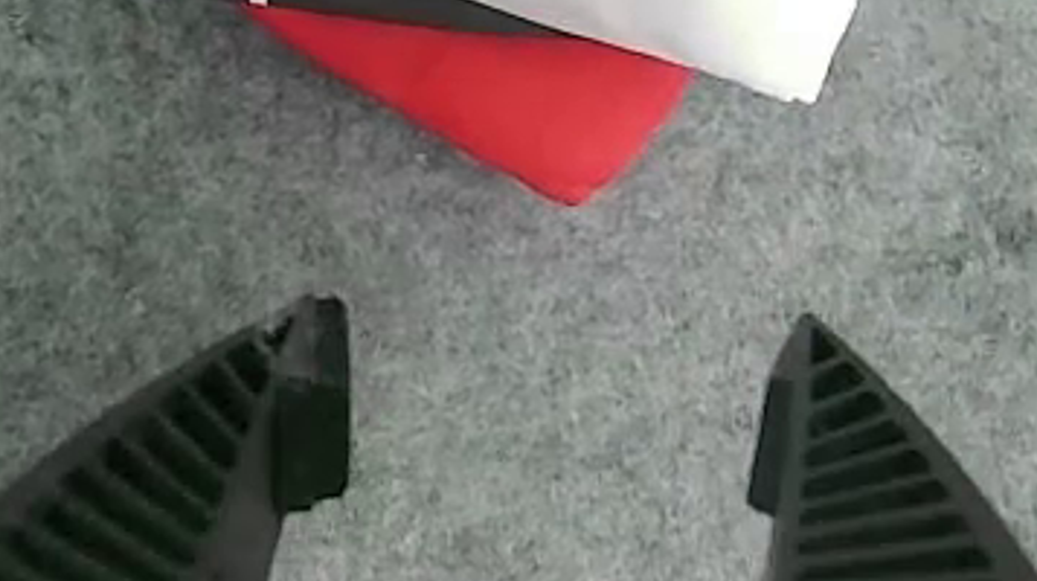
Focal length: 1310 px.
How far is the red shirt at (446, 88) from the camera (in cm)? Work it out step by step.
Actual size ~ 7.3 cm
Edge pixels: (291, 47), (648, 141)
Size in pixels = sqrt((648 - 291)**2 + (141 - 47)**2) = 369 px
Distance from the camera = focal length * actual size / size in pixels = 1310 * 7.3 / 369 = 25.9 cm
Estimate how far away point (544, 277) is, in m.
0.287
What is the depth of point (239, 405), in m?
0.116
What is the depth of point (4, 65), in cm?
25.8
